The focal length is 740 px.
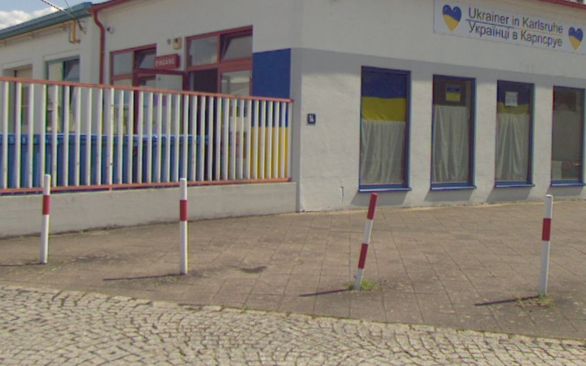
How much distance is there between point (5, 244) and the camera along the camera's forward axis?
8.71m

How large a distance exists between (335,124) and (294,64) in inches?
53.2

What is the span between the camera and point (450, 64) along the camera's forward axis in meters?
15.5

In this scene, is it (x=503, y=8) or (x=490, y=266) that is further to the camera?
(x=503, y=8)

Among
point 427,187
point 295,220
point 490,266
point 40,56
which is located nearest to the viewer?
point 490,266

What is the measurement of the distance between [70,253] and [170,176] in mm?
3202

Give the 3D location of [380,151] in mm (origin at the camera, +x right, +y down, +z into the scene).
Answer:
(1716, -609, 14666)

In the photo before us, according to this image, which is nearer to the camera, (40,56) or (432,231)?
(432,231)

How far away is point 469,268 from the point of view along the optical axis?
26.9 ft

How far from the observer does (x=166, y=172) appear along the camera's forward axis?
448 inches

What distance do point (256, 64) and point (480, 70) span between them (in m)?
5.07

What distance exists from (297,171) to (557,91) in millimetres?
11292

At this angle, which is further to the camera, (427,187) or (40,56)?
(40,56)

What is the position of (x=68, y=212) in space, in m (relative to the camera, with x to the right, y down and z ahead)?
(-2.99, 0.38, 9.91)

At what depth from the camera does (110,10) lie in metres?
18.9

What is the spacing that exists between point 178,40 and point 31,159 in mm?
7225

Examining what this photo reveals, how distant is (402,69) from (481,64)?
7.44 feet

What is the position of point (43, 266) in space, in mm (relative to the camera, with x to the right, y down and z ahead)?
(-2523, 813, 7527)

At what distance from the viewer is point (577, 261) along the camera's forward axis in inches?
345

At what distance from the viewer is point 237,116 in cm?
1229

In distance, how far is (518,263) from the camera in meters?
8.59

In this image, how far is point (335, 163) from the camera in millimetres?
13871

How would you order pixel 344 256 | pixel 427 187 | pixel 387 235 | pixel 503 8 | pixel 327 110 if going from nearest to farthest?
1. pixel 344 256
2. pixel 387 235
3. pixel 327 110
4. pixel 427 187
5. pixel 503 8
